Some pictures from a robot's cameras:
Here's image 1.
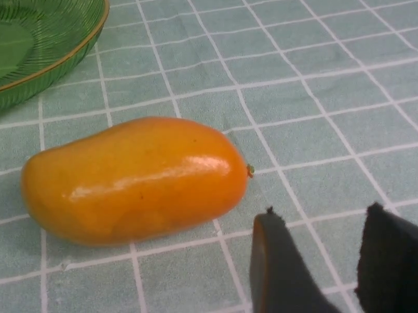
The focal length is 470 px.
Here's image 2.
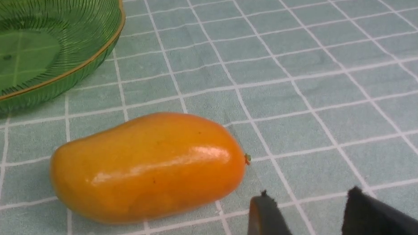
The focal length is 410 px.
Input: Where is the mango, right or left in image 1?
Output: left
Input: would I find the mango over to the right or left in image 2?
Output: left
